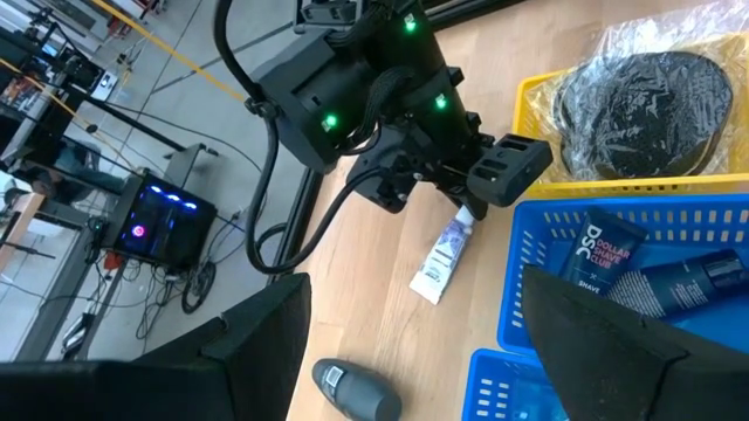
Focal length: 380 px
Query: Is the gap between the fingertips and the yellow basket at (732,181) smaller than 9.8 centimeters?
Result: no
